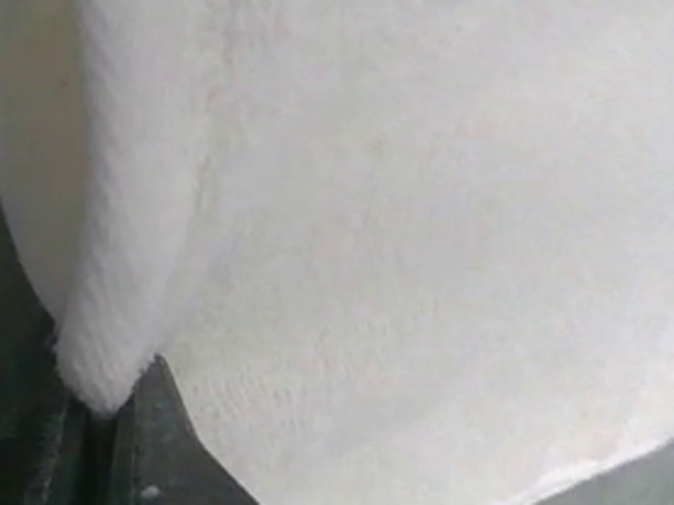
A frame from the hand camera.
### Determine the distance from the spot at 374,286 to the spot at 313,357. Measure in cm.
Approximately 1.6 cm

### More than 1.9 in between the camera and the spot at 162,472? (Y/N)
Y

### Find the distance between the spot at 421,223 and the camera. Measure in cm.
Approximately 18.4 cm

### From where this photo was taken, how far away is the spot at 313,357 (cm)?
Approximately 18.2 cm

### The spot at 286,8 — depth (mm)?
Approximately 139 mm

